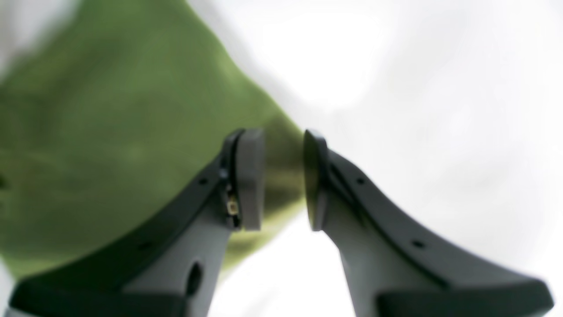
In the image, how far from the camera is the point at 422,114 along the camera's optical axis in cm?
17.3

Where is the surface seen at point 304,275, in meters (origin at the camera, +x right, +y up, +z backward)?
(0.015, -0.082, -0.169)

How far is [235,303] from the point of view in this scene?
0.173 metres

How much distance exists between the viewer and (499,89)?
0.171 meters

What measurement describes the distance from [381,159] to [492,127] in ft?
0.267

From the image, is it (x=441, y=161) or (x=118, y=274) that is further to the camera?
(x=441, y=161)

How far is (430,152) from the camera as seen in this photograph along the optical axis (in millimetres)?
170

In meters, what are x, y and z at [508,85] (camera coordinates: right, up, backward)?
(0.162, 0.053, -0.171)

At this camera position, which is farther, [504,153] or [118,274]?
[504,153]

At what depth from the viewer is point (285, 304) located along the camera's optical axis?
171 millimetres

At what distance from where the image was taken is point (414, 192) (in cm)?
16.9

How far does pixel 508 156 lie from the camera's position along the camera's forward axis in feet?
0.548

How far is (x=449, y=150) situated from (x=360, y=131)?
63 millimetres

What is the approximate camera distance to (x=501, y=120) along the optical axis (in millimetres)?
169

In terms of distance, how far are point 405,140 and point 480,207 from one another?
0.067 meters

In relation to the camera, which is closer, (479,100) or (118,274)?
(118,274)

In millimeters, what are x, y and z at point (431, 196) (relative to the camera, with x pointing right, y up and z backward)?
(104, -26, -168)

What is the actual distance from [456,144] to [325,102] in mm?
97

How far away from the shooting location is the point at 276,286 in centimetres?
17.0

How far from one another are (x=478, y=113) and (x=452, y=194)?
61 millimetres
